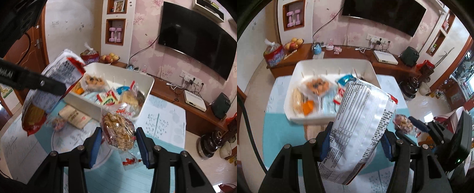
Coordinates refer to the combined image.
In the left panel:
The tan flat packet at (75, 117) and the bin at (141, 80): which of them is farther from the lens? The bin is the farther one.
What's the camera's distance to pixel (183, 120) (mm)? About 314 mm from the camera.
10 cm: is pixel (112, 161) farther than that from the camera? Yes.
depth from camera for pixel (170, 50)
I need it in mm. Maybe 964 mm.
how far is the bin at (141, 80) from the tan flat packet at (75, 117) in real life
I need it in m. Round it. I'd say 0.30 m.
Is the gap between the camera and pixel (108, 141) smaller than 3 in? No.
